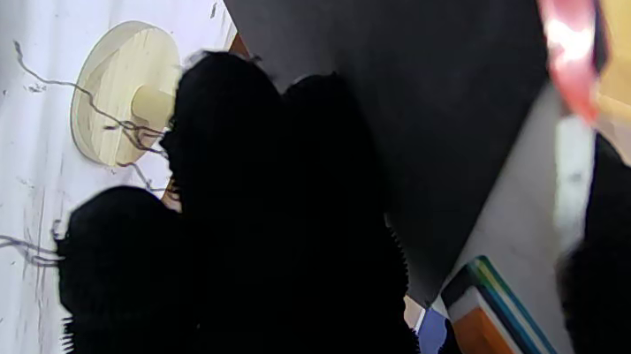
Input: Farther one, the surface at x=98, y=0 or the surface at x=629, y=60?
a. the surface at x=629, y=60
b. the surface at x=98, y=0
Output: a. the surface at x=629, y=60
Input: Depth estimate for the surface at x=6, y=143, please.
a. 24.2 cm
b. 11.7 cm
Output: a. 24.2 cm
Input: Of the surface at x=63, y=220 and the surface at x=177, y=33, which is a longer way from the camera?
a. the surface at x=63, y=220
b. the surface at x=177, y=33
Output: b. the surface at x=177, y=33
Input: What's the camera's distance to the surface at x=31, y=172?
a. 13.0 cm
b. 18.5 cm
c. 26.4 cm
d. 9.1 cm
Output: c. 26.4 cm
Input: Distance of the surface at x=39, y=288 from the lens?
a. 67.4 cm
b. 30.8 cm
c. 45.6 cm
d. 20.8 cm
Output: b. 30.8 cm
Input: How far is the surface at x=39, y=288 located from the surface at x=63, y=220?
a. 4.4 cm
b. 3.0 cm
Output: a. 4.4 cm
